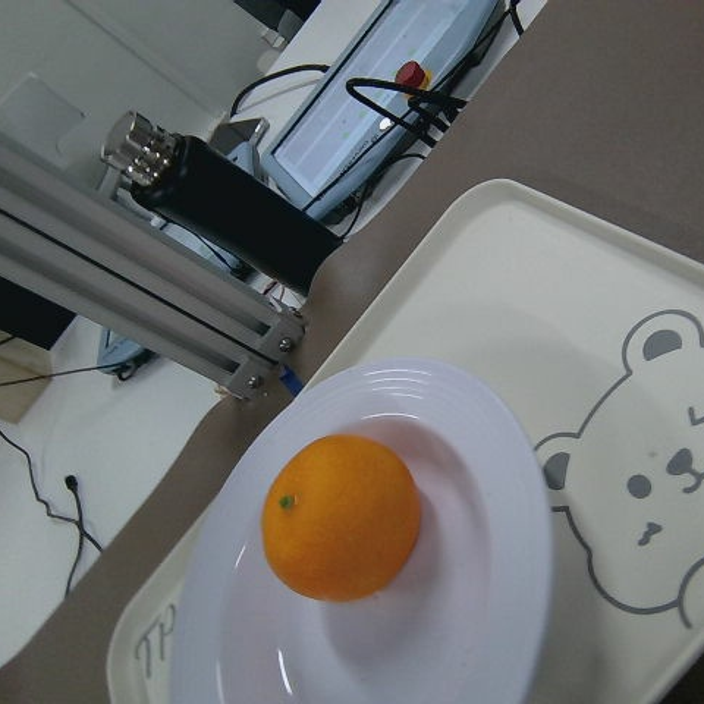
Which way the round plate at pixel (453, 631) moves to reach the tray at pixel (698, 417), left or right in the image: right.
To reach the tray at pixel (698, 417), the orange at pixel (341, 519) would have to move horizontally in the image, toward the right.
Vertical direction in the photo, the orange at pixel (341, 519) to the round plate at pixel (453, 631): down.
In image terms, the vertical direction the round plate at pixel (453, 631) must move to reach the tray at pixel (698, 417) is up.
